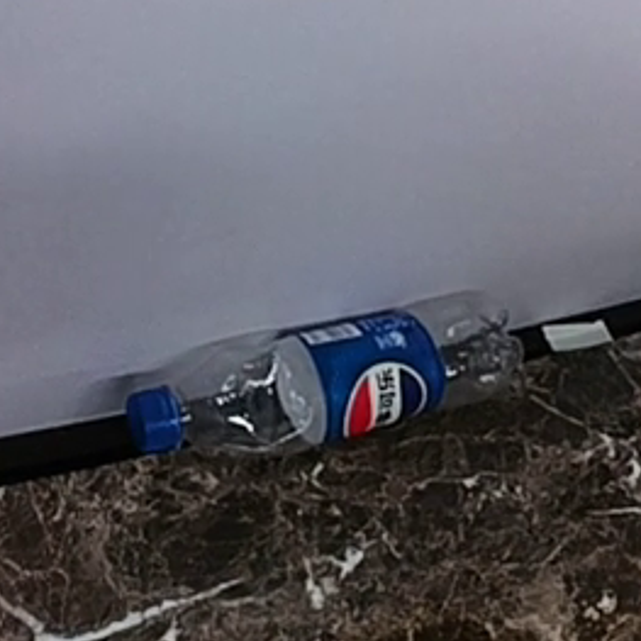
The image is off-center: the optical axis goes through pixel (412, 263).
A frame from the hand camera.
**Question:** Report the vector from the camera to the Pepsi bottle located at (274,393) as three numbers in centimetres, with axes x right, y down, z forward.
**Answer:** (-6.9, 6.4, 40.8)

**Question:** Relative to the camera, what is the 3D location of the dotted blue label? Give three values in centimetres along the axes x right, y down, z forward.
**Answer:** (-1.7, 5.6, 44.4)

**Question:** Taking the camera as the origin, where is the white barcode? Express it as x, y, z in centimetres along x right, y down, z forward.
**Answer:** (-3.7, 3.7, 45.1)

